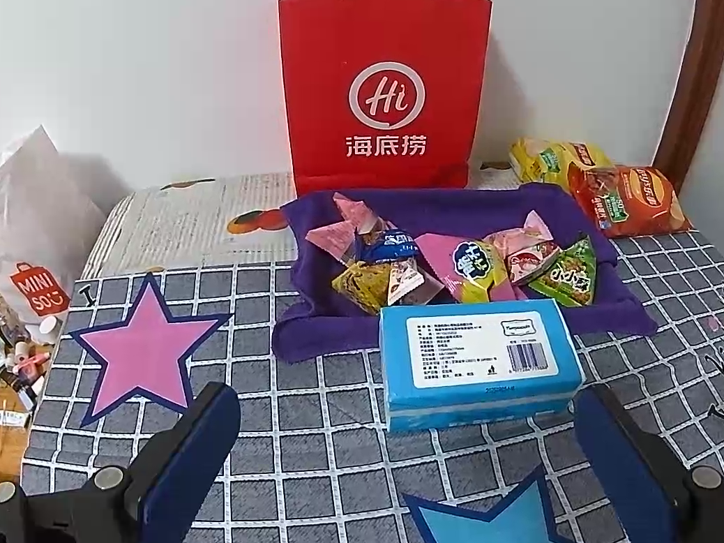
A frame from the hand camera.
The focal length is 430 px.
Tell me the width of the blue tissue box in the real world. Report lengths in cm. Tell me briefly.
Measured across, the blue tissue box comes to 9.7 centimeters.

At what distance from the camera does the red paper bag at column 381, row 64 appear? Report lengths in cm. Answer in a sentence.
As far as I can tell, the red paper bag at column 381, row 64 is 42.1 centimeters from the camera.

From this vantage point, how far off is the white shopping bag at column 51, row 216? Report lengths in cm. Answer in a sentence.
The z-distance from the camera to the white shopping bag at column 51, row 216 is 42.8 centimeters.

